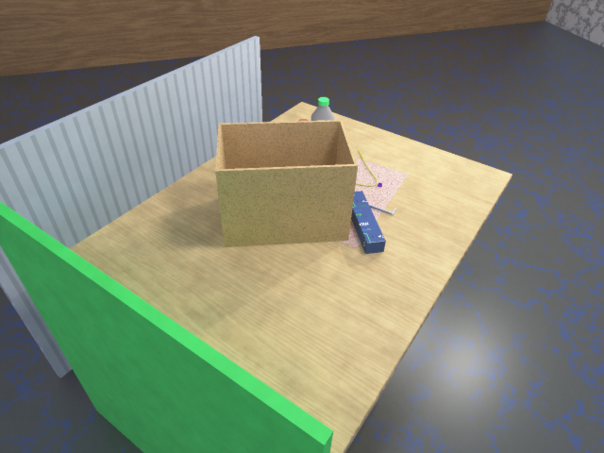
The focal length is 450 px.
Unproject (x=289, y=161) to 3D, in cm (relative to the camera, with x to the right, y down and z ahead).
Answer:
(-3.3, -16.7, 116.6)

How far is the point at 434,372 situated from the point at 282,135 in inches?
38.36

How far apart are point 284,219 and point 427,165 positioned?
55.5cm

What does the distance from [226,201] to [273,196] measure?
4.08 inches

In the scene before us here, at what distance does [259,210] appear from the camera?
101.4 centimetres

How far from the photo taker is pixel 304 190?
988mm

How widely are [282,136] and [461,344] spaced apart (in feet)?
3.385

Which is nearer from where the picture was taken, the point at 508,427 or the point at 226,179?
the point at 226,179

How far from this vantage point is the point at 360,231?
1.096 m

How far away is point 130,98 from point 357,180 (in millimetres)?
683

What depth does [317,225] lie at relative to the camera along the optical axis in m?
1.061

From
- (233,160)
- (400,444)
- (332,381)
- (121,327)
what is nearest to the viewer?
(121,327)

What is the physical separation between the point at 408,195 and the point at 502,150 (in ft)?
5.441

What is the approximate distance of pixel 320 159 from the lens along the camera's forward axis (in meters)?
1.172

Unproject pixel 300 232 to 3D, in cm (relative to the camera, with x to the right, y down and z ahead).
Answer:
(-0.3, 1.5, 107.2)

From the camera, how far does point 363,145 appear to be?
1438 millimetres

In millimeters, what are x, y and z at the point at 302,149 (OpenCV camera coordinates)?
(1, -195, 1145)

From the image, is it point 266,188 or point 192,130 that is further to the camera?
point 192,130

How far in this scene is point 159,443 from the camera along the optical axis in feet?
3.594

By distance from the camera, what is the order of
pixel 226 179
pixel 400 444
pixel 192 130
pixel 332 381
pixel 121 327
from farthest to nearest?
pixel 192 130
pixel 400 444
pixel 226 179
pixel 332 381
pixel 121 327

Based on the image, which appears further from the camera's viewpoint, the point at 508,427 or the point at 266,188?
the point at 508,427

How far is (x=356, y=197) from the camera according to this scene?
117.4cm

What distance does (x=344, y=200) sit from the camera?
1020 mm
